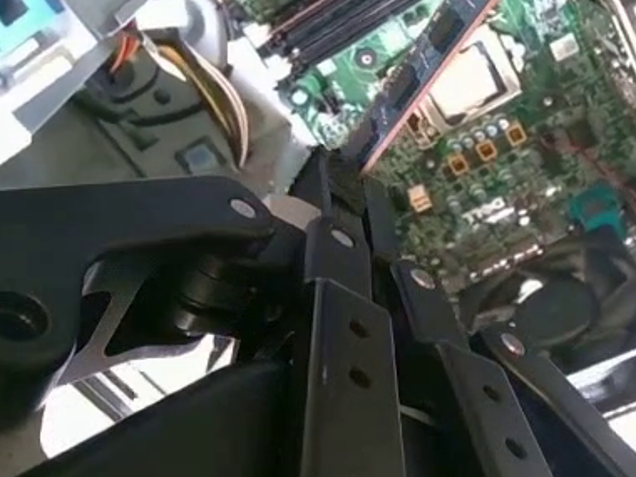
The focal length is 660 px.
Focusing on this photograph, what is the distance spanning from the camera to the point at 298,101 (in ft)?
1.234

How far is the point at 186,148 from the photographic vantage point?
40.4cm

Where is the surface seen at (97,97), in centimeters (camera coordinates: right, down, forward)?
(-13.0, -8.3, 38.7)

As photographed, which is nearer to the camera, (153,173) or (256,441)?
(256,441)

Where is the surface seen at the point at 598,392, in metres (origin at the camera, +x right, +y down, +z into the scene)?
(0.127, 0.070, 0.300)

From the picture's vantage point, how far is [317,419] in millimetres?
72

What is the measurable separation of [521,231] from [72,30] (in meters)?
0.301

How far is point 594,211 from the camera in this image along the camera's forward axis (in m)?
0.392

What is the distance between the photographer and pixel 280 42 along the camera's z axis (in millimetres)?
344

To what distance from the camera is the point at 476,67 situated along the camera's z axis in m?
0.359

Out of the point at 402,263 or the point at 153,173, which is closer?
the point at 402,263

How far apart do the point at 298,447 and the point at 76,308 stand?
2.9cm

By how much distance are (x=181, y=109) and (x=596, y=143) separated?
24.6cm

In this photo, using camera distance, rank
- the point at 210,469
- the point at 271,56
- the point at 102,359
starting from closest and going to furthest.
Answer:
the point at 210,469, the point at 102,359, the point at 271,56

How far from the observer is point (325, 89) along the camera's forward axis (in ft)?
1.208

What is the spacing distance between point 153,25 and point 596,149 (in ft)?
0.857

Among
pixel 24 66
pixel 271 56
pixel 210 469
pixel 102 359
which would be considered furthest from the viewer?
pixel 271 56

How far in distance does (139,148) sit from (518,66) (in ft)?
0.745

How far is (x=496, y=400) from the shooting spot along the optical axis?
0.091 m

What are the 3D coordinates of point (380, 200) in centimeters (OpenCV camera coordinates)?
(1.4, -0.9, 14.9)

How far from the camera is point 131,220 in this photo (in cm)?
9.2

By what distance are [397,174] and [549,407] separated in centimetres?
30.6

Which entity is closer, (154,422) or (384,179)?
(154,422)
